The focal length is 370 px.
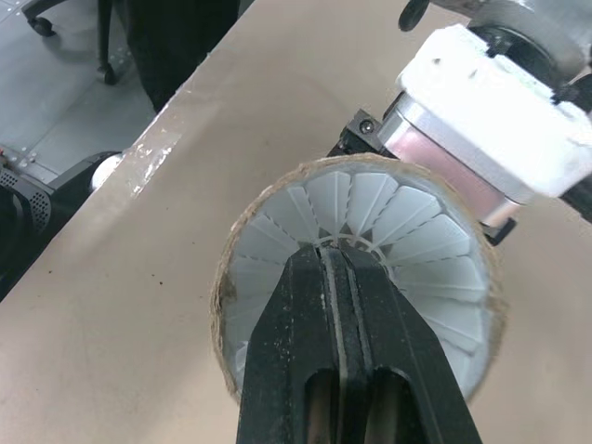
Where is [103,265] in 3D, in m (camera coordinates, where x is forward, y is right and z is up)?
(0.209, -0.111, -0.025)

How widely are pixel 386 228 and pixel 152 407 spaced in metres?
0.156

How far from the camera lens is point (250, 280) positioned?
9.6 centimetres

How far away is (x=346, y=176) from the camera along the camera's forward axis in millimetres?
96

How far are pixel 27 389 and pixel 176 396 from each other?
75 millimetres

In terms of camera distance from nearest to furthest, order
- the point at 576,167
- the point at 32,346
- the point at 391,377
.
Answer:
the point at 391,377 → the point at 576,167 → the point at 32,346

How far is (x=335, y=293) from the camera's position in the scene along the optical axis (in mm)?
68

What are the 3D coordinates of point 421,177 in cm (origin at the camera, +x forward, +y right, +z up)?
(9.3, 3.2, 1.1)

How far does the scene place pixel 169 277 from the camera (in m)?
0.208

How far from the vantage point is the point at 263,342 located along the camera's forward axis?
0.062 m

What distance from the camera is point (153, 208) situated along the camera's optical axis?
0.737 feet

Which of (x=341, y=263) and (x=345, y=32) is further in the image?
(x=345, y=32)

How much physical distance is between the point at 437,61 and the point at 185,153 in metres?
0.182

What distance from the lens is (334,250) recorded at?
0.081m

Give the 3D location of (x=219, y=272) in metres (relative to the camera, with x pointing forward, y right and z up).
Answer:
(0.092, -0.019, -0.013)

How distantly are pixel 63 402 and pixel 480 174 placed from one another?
0.214 meters

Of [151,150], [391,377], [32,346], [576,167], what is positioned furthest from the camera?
[151,150]

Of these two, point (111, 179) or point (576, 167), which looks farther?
point (111, 179)

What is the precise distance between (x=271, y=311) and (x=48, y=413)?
0.181 meters

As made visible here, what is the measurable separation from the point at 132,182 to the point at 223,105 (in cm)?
8.2

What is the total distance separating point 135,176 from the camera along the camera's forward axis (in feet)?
0.766

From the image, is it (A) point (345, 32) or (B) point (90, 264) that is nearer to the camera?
(B) point (90, 264)

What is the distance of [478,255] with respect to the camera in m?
0.092
